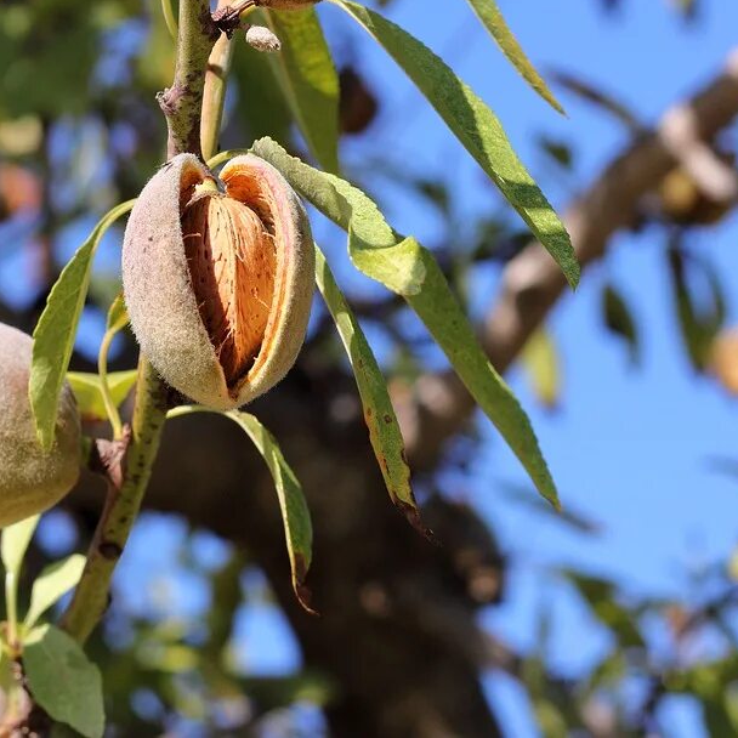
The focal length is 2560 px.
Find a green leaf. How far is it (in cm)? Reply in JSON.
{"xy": [423, 300], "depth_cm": 40.1}
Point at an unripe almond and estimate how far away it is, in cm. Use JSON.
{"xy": [220, 278], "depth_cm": 39.0}
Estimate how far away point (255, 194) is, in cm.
40.0
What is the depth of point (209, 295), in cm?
39.1
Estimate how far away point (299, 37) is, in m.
0.461
